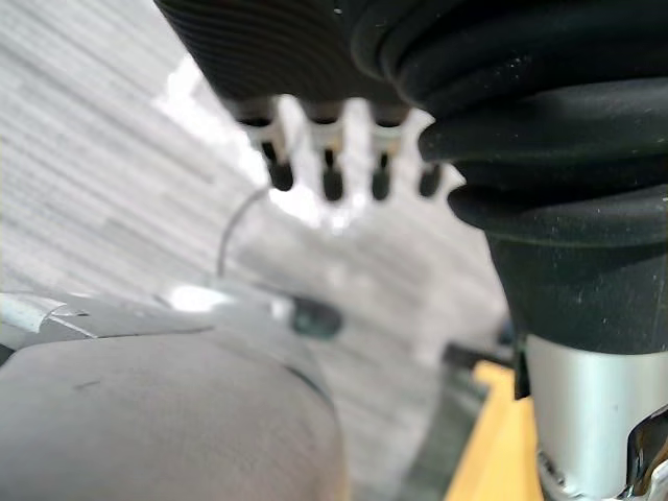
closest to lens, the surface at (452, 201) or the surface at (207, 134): surface at (452, 201)
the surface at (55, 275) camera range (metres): 0.489
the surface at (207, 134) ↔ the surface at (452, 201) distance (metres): 0.617
